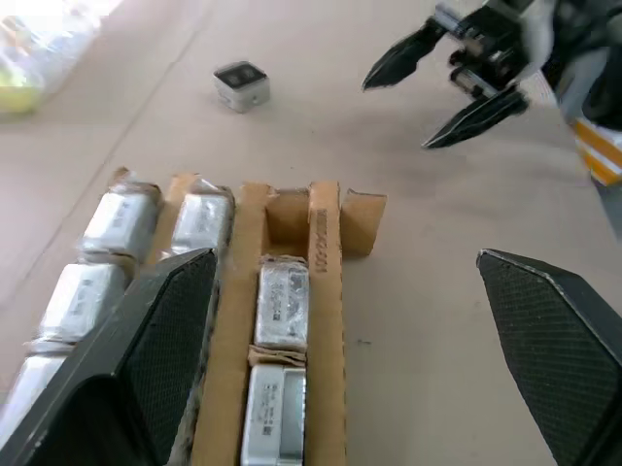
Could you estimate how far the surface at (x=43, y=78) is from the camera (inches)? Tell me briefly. Approximately 11.8 in.
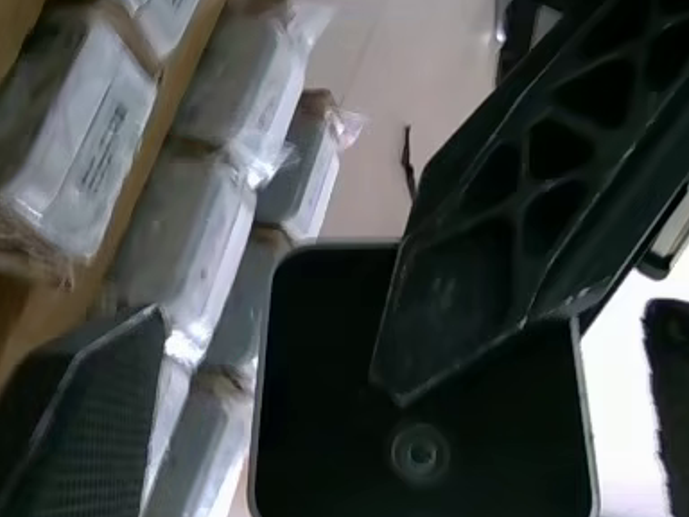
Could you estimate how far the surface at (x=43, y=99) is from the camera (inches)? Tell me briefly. Approximately 5.1 in.
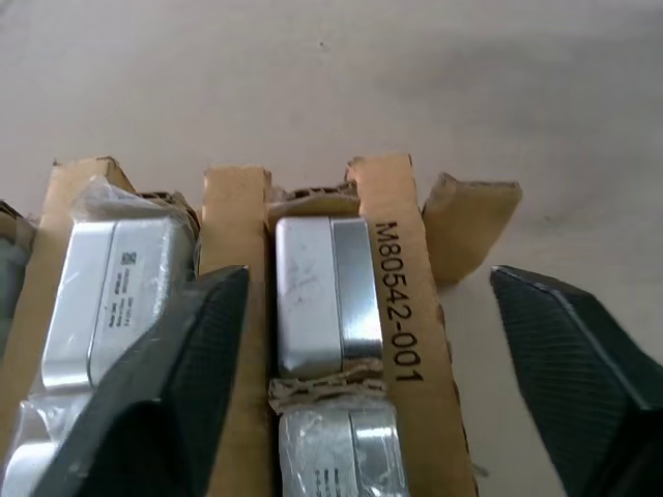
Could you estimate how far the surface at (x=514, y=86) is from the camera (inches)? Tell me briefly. Approximately 7.2 in.
